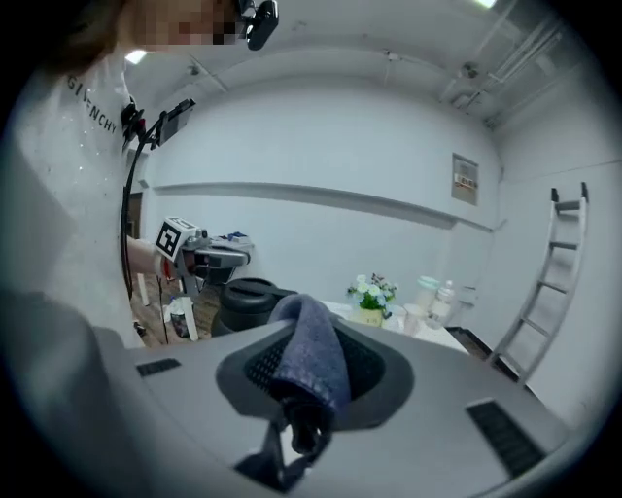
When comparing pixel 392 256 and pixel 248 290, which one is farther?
pixel 392 256

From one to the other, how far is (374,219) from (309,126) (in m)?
1.23

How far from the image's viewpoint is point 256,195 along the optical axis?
164.6 centimetres

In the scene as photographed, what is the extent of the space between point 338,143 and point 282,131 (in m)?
0.65

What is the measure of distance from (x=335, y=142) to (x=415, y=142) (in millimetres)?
863

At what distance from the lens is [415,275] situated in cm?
147.9

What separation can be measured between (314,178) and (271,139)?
0.71 meters

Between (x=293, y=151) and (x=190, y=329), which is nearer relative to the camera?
(x=190, y=329)

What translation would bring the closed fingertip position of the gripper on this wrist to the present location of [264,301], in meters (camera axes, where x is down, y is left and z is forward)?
(0.018, 0.061, 0.082)

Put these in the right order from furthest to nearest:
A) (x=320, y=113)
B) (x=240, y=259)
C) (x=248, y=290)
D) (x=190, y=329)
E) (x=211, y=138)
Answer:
(x=211, y=138), (x=320, y=113), (x=190, y=329), (x=240, y=259), (x=248, y=290)

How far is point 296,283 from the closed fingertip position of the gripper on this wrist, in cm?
168.2

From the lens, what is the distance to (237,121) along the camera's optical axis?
142.4cm

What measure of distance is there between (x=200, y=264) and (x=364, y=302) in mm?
457

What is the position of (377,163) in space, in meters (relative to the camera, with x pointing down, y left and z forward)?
(-0.848, -0.625, 1.281)

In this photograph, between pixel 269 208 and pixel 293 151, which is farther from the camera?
pixel 269 208

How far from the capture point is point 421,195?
4.097 ft

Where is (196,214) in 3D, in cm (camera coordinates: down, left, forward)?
(-52.1, 177.3, 183.7)

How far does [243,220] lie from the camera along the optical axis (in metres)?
1.72

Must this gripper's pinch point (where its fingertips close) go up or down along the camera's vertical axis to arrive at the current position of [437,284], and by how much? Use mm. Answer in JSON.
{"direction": "down", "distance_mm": 89}

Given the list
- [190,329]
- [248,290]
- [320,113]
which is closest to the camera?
[248,290]

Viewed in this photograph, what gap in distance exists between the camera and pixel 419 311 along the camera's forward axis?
44.3 cm

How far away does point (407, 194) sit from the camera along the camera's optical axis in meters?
1.27

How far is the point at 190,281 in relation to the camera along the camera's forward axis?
0.23m

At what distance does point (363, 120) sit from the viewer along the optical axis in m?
1.22

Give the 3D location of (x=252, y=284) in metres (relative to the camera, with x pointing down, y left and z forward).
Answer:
(0.056, 0.098, 0.217)

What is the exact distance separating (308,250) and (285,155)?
107.9 centimetres

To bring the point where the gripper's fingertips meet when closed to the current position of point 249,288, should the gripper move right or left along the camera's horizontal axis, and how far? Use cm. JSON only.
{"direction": "left", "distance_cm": 8.9}
